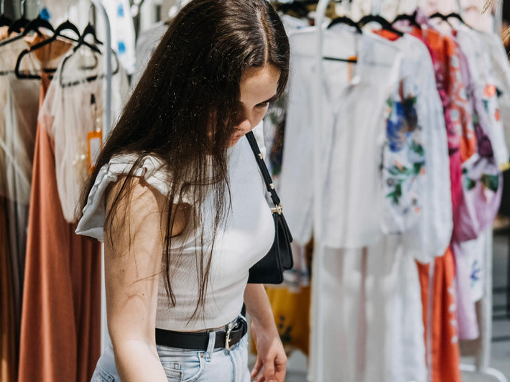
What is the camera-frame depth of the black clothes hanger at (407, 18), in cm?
321.5
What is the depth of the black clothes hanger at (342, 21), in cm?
310.0
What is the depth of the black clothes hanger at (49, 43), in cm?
232.6
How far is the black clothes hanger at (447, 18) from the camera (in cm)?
338.7
